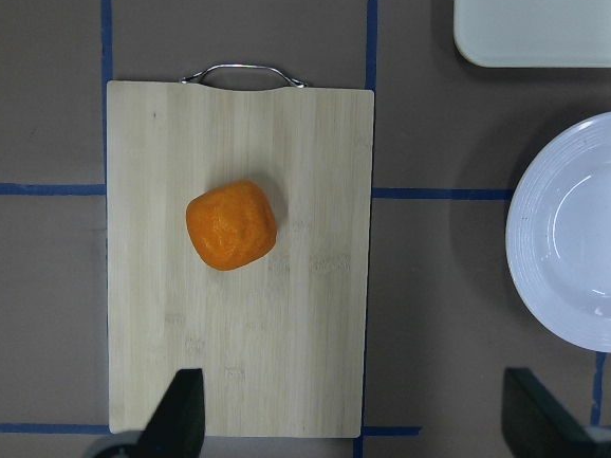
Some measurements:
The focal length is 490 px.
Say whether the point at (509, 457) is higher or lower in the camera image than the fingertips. lower
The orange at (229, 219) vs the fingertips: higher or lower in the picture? higher
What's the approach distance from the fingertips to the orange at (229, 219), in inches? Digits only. 9.1
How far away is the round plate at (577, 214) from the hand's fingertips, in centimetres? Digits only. 39.3
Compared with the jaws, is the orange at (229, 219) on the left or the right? left
